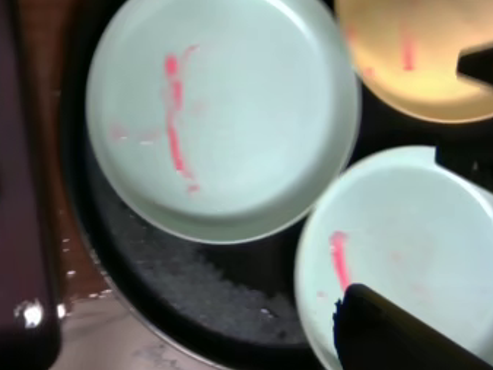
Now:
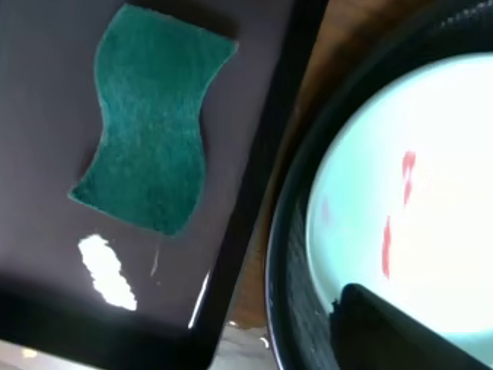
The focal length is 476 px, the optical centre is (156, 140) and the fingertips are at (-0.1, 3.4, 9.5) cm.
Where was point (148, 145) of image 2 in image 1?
out of view
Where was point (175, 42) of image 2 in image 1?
out of view
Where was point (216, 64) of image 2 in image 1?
out of view
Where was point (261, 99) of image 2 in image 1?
[18, 95]
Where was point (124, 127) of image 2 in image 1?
out of view
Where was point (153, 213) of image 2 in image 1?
out of view
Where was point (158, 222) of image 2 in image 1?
out of view
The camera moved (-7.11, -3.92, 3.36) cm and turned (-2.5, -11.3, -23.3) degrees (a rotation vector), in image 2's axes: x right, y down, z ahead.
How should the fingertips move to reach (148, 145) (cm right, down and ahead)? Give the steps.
Same point in image 1: out of view, so can't triangulate
Depth ≈ 26.1 cm
Right of the camera = (x - centre x) · depth / focal length = (148 - 156) · 26.1 / 476 = -0.4 cm
Down from the camera = (y - centre y) · depth / focal length = (145 - 140) · 26.1 / 476 = 0.3 cm
From the fingertips = (right, down, depth) - fingertips = (-0.4, 0.3, 26.1) - (-0.1, 3.4, 9.5) = (-0.3, -3.1, 16.6) cm
Would the fingertips close on that exact spot? no
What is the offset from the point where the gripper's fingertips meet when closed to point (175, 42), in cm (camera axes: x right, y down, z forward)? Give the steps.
Same point in image 1: out of view, so can't triangulate
Depth ≈ 25.2 cm
Right of the camera = (x - centre x) · depth / focal length = (175 - 156) · 25.2 / 476 = 1.0 cm
Down from the camera = (y - centre y) · depth / focal length = (42 - 140) · 25.2 / 476 = -5.2 cm
From the fingertips = (right, down, depth) - fingertips = (1.0, -5.2, 25.2) - (-0.1, 3.4, 9.5) = (1.1, -8.6, 15.7) cm
Would the fingertips close on that exact spot? no
